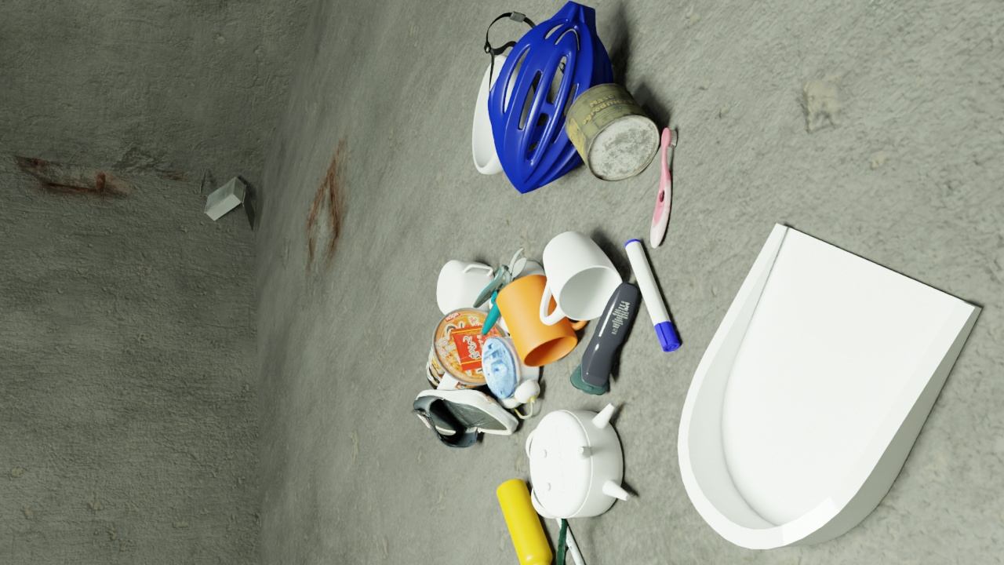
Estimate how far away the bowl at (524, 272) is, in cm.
104.9
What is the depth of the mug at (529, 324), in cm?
94.1
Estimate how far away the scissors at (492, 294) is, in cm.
101.7
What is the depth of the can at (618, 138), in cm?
84.3
